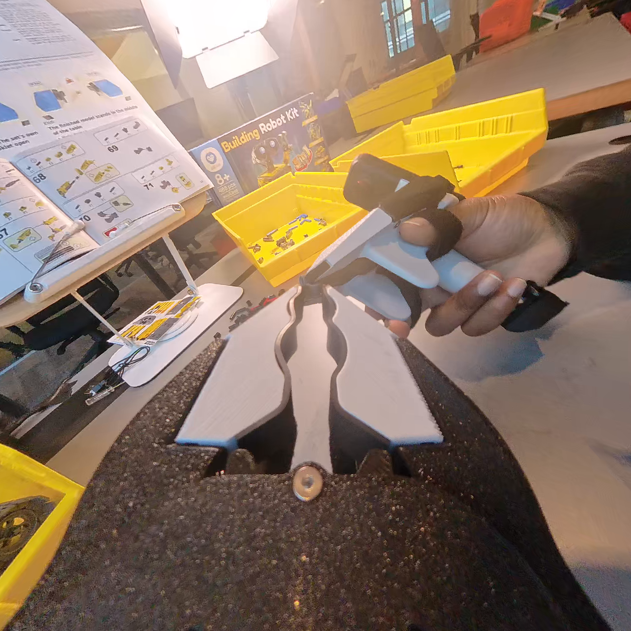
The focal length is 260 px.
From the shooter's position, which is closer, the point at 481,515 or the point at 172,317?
the point at 481,515

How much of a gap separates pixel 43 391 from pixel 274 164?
260.6 centimetres

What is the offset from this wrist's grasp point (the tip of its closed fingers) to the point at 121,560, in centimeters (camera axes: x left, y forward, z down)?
(3.1, -11.0, 5.4)

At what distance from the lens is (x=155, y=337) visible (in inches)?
17.44

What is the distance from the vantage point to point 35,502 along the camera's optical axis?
9.43 inches

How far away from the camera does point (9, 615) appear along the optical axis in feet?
0.547

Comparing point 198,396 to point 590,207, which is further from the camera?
point 590,207

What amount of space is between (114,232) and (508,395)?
459 millimetres

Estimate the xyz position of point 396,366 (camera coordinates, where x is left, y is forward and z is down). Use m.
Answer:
(-0.026, 0.085, 0.016)

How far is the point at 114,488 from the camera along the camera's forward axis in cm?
5.4

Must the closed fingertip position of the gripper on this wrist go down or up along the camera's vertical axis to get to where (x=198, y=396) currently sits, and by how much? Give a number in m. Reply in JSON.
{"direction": "down", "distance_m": 0.037}

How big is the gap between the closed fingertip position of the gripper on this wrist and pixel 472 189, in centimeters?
35.9

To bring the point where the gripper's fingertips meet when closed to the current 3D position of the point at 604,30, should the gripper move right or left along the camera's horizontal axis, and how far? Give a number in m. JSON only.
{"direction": "right", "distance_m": 0.832}

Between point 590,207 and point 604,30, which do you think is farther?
point 604,30

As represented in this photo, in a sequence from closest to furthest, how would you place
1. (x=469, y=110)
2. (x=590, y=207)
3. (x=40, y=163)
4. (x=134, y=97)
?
(x=590, y=207)
(x=40, y=163)
(x=134, y=97)
(x=469, y=110)

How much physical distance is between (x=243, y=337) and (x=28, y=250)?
0.358 metres

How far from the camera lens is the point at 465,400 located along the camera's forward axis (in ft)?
0.243

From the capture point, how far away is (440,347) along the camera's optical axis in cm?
24.6

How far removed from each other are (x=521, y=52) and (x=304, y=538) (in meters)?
1.561

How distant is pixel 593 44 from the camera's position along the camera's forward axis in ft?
2.203

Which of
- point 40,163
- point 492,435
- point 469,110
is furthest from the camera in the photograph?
point 469,110

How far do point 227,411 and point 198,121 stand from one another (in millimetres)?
715

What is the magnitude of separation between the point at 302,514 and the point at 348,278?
0.154 meters

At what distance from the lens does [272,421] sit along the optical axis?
68 millimetres

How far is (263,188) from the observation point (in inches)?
24.31

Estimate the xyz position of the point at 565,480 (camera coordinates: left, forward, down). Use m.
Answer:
(-0.143, 0.151, 0.094)

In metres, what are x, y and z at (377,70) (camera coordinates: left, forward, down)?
(-0.670, 2.879, -2.665)
